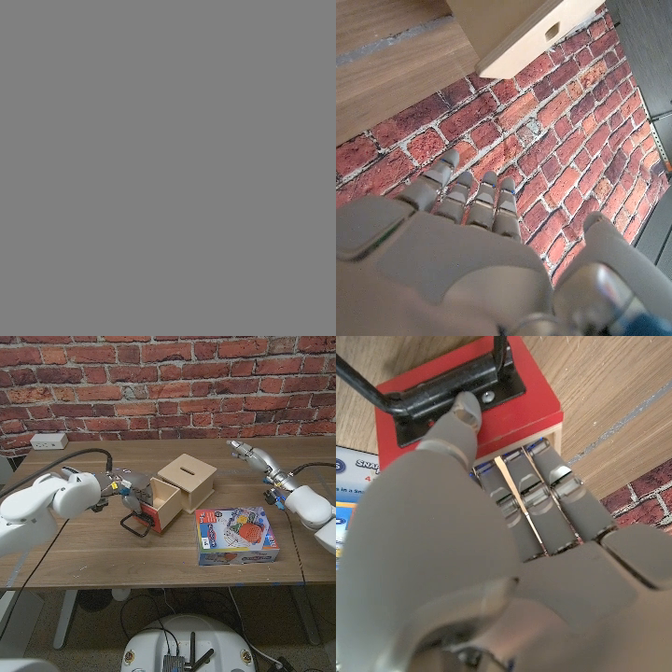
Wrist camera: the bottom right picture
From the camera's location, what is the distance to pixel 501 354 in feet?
0.41

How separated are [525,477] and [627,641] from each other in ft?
0.28

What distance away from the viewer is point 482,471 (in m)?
0.13

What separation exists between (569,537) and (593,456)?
342 mm

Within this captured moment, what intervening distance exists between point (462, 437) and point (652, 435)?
42.8cm

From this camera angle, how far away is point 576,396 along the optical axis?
26.5cm

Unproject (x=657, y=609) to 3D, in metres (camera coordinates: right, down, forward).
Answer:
(0.038, 0.024, 0.049)

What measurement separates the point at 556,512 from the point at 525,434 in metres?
0.05

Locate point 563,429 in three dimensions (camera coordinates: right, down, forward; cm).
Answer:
(9.0, -10.3, 31.2)

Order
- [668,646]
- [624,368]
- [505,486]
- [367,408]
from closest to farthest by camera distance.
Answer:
[668,646] < [505,486] < [367,408] < [624,368]

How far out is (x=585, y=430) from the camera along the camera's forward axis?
1.074 ft

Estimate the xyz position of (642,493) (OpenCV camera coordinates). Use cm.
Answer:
(35.6, -2.5, 51.7)

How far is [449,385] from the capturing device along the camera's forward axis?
12.9cm

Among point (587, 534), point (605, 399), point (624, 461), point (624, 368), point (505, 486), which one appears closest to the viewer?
point (587, 534)

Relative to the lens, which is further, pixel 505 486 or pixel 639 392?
pixel 639 392

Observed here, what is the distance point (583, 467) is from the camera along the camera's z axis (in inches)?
16.54

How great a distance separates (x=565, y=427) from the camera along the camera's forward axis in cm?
31.0

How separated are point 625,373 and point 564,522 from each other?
9.84 inches

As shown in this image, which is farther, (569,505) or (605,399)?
(605,399)

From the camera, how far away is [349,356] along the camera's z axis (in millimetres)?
174

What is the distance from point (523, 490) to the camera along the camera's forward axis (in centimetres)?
11.6

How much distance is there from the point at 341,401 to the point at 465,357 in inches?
5.22

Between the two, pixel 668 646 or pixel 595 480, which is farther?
pixel 595 480
